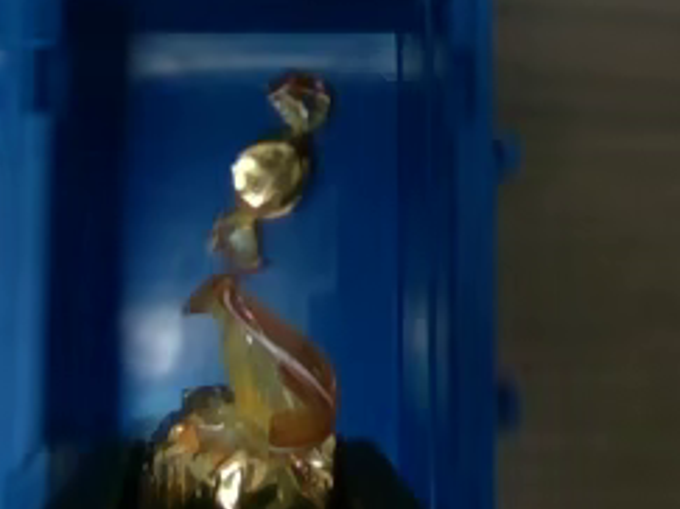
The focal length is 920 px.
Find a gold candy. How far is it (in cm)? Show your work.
Location: (272, 166)
Edge pixels: (239, 157), (303, 185)
Span in pixels = sqrt((303 - 239)^2 + (185 - 157)^2) = 70 px
Actual span ≈ 2.0 cm
Depth = focal length * actual span / span in pixels = 920 * 2.0 / 70 = 26.3 cm
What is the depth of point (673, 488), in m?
0.257
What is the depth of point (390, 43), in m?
0.268
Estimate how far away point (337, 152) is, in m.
0.265
